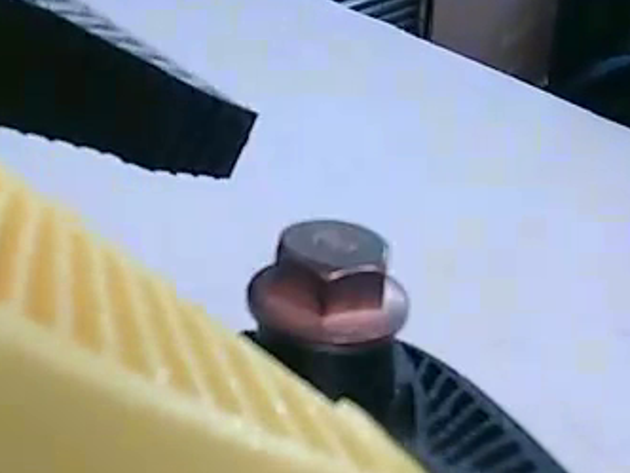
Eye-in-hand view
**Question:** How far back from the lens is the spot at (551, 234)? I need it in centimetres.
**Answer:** 38.5 centimetres.

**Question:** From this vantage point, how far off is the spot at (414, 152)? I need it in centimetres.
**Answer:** 43.0 centimetres.

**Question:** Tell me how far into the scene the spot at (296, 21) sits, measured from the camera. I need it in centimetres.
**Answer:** 54.3 centimetres.

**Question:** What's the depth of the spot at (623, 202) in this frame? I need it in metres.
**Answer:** 0.418 metres.

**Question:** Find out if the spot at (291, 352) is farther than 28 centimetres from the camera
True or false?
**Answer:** False.

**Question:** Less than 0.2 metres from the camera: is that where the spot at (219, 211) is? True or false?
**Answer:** False.

